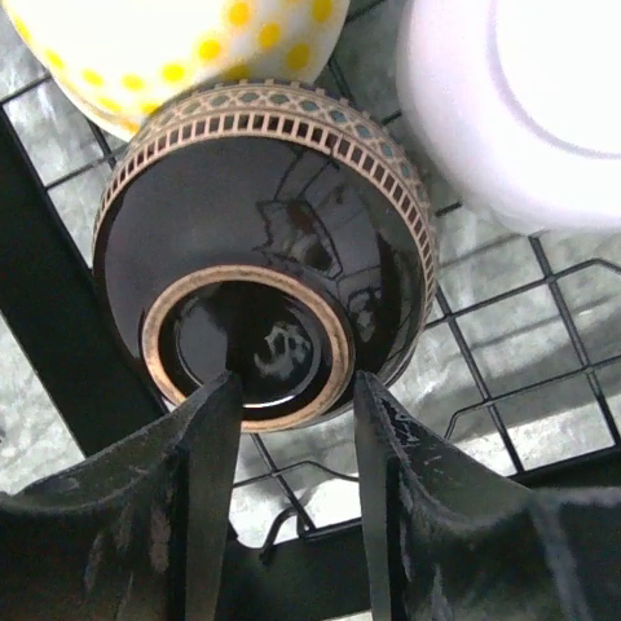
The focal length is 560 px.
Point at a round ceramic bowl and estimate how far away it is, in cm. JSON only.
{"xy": [265, 242], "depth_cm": 13.7}
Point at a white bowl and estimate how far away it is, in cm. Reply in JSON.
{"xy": [597, 109], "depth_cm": 12.5}
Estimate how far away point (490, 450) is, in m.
0.234
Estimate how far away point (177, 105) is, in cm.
15.0
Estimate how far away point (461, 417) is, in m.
0.233
